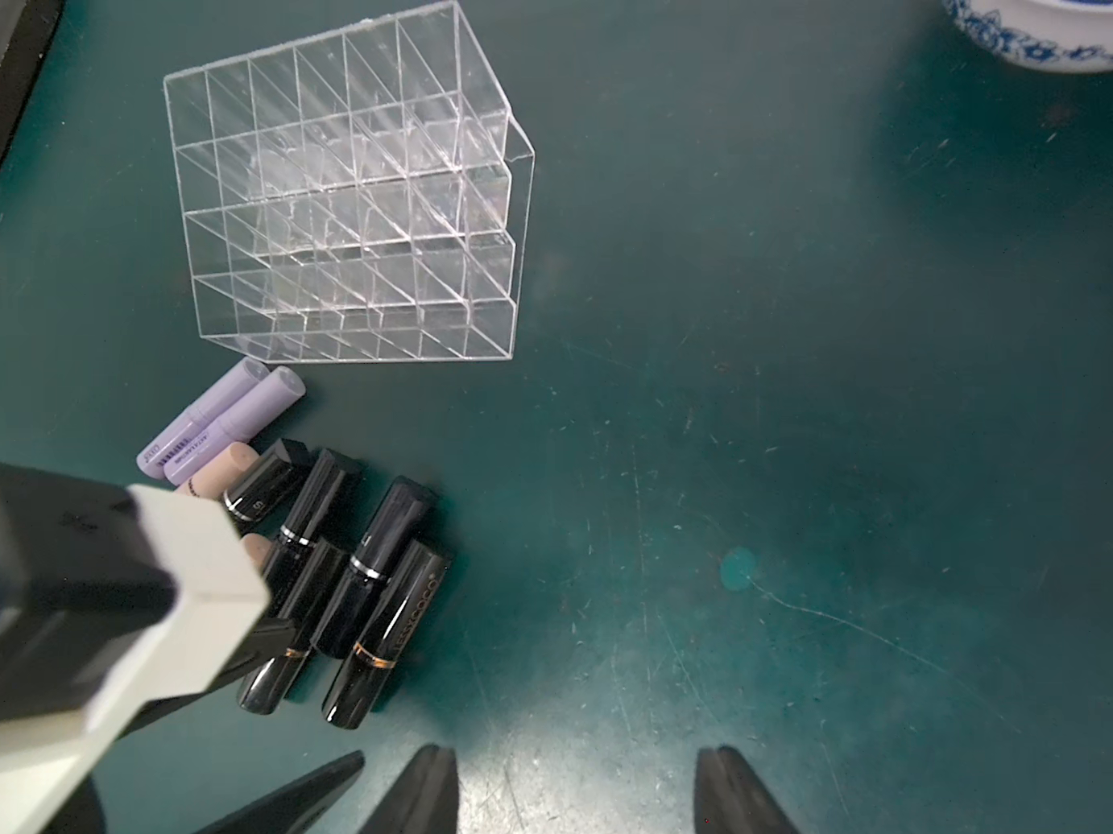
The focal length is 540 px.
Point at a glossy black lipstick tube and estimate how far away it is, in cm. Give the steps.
Location: (410, 501)
Edges: (321, 651), (418, 485)
Size in pixels = √((418 − 321)² + (651 − 485)²) = 192 px
Real size ≈ 7.9 cm
Depth = focal length × real size ÷ size in pixels = 540 × 7.9 ÷ 192 = 22.2 cm
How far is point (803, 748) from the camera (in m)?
0.186
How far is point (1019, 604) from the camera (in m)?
0.173
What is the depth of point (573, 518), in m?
0.225
